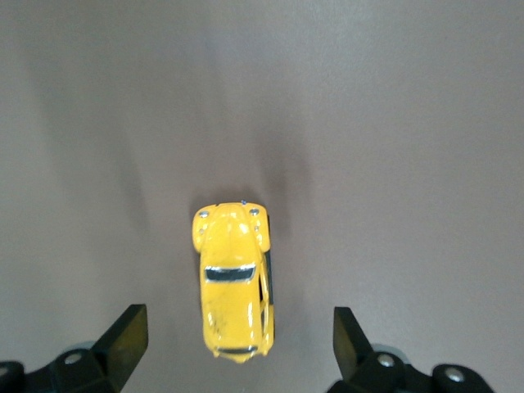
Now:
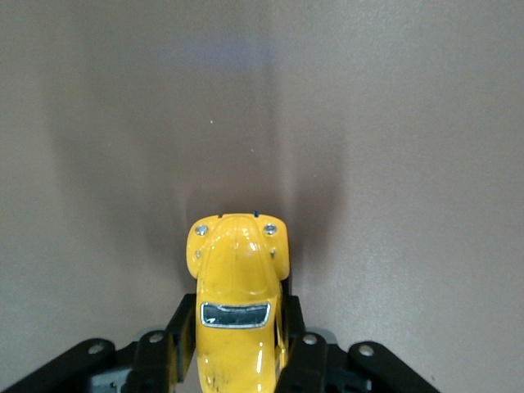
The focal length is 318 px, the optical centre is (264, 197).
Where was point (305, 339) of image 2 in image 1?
on the gripper
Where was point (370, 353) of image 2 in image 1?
on the gripper
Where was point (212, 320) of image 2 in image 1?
moved
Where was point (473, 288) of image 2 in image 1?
out of view
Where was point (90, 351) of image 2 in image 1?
on the gripper
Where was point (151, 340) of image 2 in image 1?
on the gripper
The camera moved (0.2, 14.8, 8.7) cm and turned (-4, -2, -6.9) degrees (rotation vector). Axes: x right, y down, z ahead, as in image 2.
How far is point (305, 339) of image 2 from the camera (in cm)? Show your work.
Match in image 1: it moves with the camera, so can't triangulate
Estimated depth ≈ 11.5 cm
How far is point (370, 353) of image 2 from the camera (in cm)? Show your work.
Match in image 1: it moves with the camera, so can't triangulate
Estimated depth ≈ 10.5 cm
